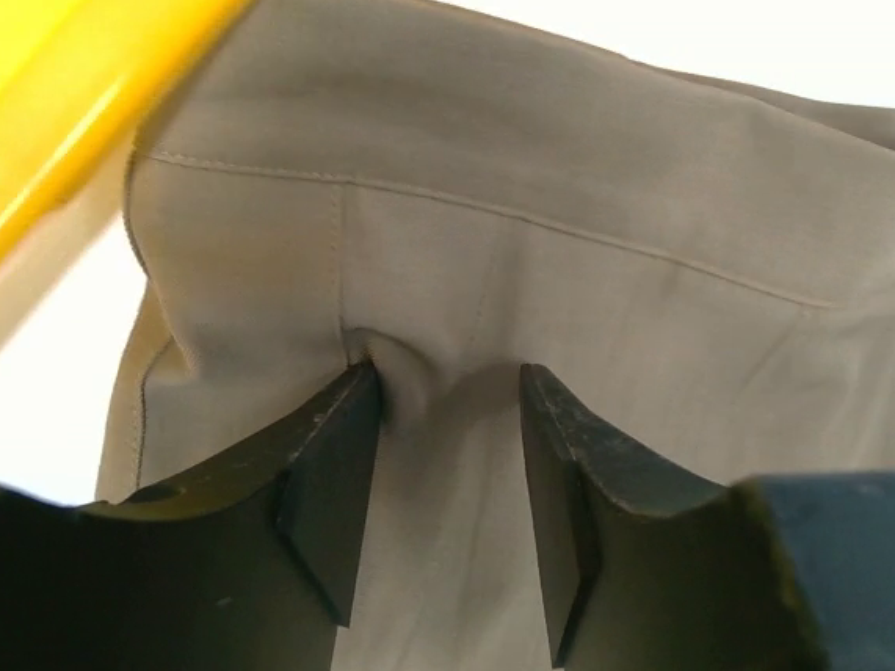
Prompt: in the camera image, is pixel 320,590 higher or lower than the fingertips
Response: lower

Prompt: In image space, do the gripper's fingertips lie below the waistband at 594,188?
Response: yes

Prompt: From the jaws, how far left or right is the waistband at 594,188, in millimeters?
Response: right by 35

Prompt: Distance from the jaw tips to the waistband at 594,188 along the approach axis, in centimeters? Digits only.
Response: 3.3

